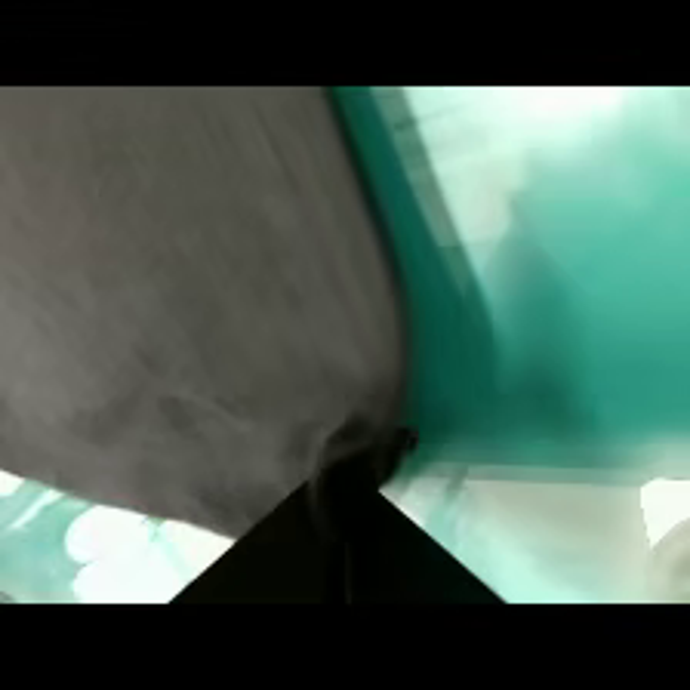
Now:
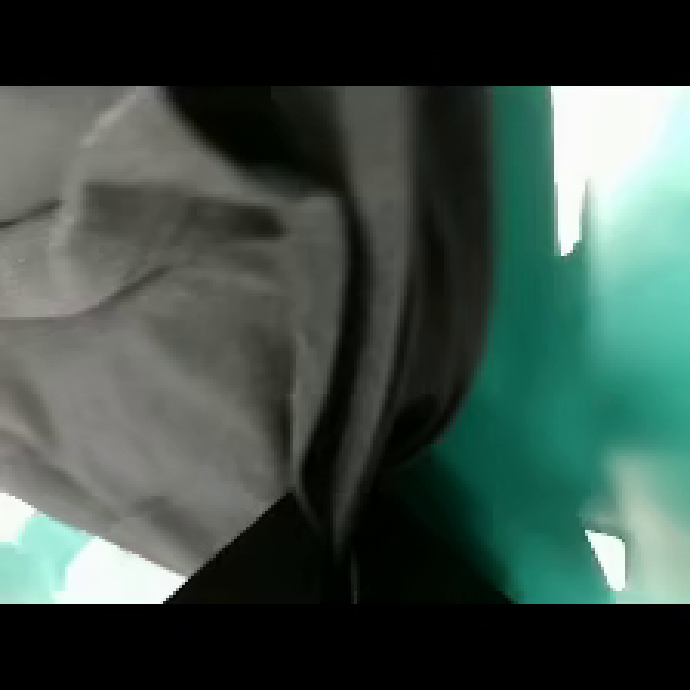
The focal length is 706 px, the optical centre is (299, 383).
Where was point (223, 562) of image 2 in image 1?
on the gripper
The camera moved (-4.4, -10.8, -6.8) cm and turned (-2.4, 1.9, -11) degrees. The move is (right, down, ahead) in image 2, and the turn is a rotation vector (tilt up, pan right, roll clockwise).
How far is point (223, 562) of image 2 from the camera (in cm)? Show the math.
Match in image 1: it moves with the camera, so can't triangulate
Depth ≈ 11.6 cm
